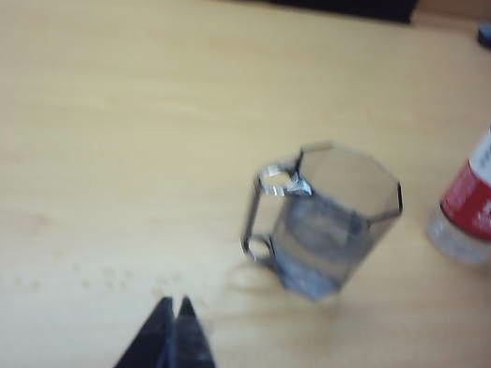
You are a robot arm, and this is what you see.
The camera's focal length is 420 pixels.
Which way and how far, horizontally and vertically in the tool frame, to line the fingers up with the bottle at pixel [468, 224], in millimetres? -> 244 millimetres to the right; 183 millimetres down
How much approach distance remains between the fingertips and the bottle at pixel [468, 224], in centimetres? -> 25.4 centimetres
